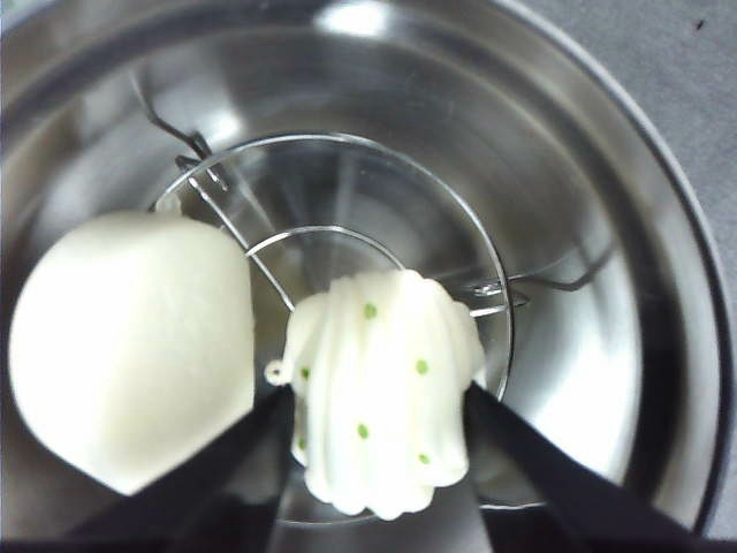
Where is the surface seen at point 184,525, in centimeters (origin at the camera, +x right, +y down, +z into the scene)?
(-2.6, 3.4, 7.0)

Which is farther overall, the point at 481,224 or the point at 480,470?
the point at 481,224

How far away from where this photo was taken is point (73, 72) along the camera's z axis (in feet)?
0.56

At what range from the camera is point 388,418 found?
0.358 feet

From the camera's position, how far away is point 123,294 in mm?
107

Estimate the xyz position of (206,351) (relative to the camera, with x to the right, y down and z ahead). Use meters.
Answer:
(-0.038, 0.017, 0.116)

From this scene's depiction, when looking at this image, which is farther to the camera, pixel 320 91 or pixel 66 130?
pixel 320 91

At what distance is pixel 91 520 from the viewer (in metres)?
0.07

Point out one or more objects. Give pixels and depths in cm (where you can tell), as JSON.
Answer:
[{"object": "smooth bun", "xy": [128, 346], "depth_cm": 10.7}, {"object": "ridged bun", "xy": [387, 392], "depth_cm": 10.9}, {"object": "wire rack", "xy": [344, 248]}]

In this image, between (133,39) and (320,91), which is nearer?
(133,39)

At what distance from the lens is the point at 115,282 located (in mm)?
106

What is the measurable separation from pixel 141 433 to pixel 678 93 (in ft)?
0.77

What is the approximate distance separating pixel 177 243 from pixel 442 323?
6.1 cm

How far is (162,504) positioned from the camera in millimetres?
74

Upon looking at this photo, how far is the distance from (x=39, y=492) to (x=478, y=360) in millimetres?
159

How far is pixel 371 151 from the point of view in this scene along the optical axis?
0.22m

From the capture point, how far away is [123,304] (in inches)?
4.20

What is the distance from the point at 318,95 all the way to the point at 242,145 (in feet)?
0.12
